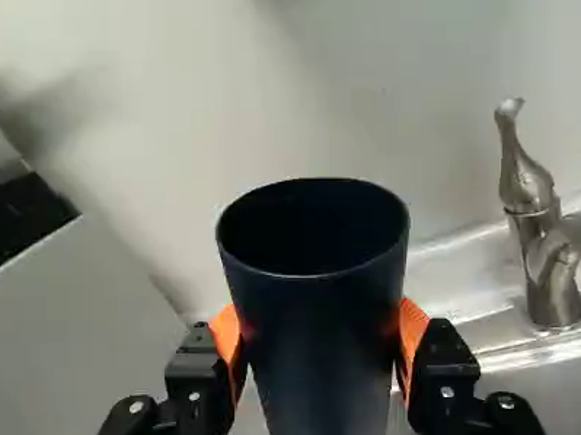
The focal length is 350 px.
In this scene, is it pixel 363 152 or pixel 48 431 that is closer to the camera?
pixel 48 431

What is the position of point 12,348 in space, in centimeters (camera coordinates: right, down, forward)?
(-25.4, 12.1, 32.8)

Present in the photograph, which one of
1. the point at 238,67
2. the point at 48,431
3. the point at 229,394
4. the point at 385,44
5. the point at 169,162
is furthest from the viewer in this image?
the point at 169,162

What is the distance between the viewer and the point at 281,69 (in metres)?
0.42

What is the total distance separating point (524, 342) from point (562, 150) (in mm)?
234

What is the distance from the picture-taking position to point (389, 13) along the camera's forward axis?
38.0 cm

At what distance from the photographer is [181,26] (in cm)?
42.3

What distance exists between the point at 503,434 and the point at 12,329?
15.80 inches

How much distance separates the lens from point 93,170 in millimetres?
527

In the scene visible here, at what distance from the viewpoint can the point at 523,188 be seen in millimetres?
312

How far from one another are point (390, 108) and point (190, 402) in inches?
15.27

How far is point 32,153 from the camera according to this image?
531mm

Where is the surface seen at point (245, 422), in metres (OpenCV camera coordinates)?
(-0.062, 0.285, 0.468)

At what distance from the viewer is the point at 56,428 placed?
333 mm

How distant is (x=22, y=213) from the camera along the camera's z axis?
1.311 feet

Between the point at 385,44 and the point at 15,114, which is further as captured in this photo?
the point at 15,114

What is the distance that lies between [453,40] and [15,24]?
1.690 feet

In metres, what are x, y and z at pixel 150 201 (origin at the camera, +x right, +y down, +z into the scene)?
(-0.203, -0.022, 0.532)

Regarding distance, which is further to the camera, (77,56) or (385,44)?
(77,56)

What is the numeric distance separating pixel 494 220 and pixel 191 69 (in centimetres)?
42.8

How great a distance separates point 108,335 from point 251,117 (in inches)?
12.35

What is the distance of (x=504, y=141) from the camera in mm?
301

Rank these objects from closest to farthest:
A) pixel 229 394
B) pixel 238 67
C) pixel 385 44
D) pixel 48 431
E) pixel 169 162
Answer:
pixel 229 394, pixel 48 431, pixel 385 44, pixel 238 67, pixel 169 162
